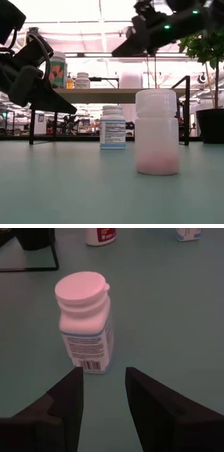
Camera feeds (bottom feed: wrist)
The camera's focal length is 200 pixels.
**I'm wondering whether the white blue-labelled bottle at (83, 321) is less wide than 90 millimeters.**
Yes.

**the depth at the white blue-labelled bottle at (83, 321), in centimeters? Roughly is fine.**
15

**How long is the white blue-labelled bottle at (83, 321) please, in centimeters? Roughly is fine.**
9

